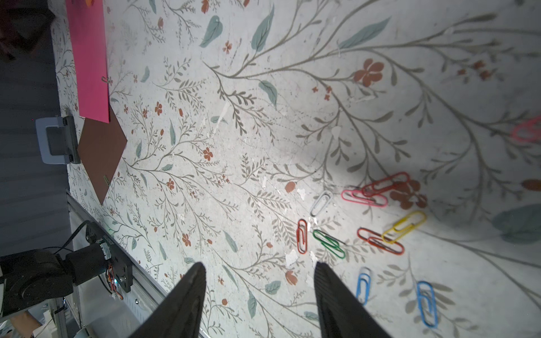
Input: what depth is the spot at pixel (x=53, y=132) at
(A) 43.0 cm
(B) 14.3 cm
(C) 8.3 cm
(D) 24.8 cm
Output: A
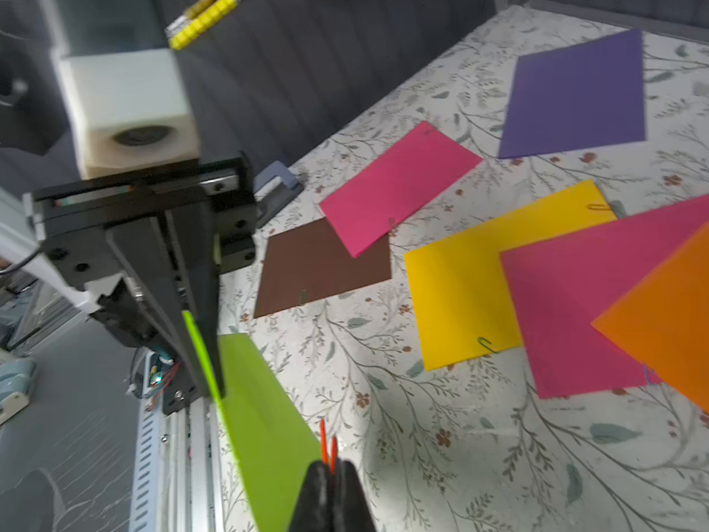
Input: what depth is the spot at pixel (x=581, y=224) at
(A) 39.2 cm
(B) 20.0 cm
(C) 28.0 cm
(D) 14.2 cm
Output: A
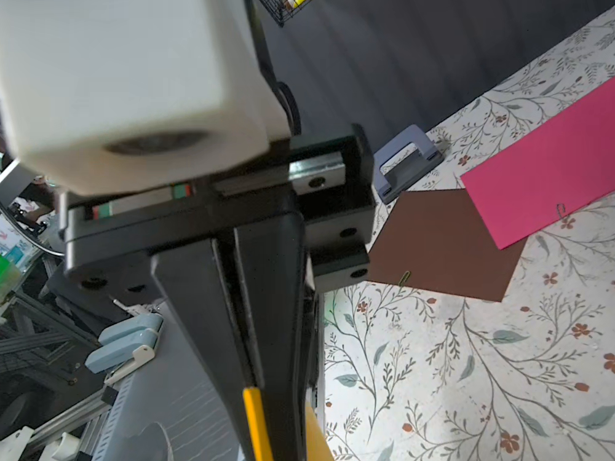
Input: what depth is the spot at pixel (x=434, y=102) at
(A) 102.1 cm
(B) 70.8 cm
Output: B
